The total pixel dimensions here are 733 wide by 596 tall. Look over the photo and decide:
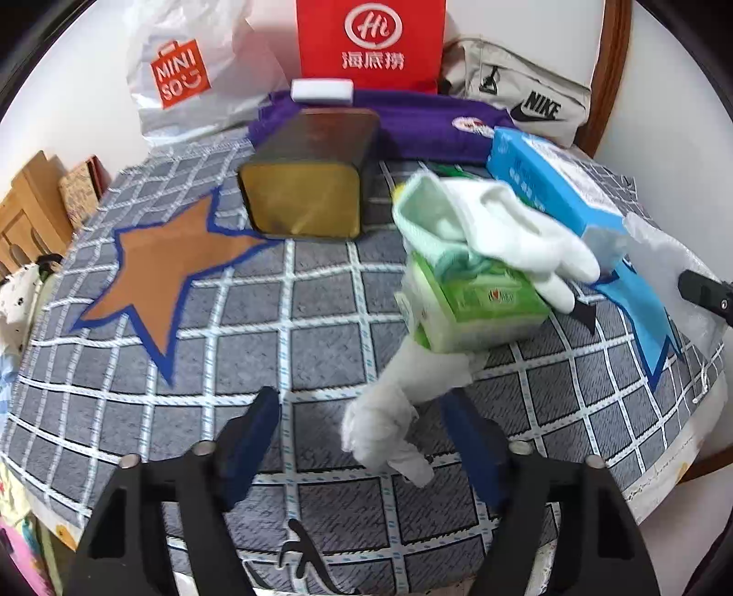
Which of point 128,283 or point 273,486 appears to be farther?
point 128,283

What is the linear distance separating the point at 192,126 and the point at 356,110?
0.946ft

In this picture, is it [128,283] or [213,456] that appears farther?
[128,283]

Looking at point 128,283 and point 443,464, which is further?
point 128,283

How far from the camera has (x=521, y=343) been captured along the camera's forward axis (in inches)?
5.87

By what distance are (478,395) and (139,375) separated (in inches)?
7.71

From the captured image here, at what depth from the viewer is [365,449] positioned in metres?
0.10

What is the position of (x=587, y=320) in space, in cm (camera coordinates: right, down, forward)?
(16.4, 0.1, 15.7)

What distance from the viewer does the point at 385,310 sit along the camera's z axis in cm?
15.8

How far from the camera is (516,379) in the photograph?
13.8 centimetres

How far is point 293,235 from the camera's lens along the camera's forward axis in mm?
190

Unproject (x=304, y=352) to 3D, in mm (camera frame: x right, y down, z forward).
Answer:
(-29, 17, 142)

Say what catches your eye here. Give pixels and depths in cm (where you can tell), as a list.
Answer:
- crumpled white cloth (390, 431): 10.3 cm
- plastic bag (193, 60)
- white glove (518, 229): 11.8 cm
- grid cloth (321, 298): 16.1 cm

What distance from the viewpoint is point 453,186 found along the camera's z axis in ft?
0.42

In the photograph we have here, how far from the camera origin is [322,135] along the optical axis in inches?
6.26

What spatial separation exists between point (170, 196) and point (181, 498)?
29.7cm

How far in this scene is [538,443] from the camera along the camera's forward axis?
4.69 inches

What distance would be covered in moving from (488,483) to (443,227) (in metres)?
0.10
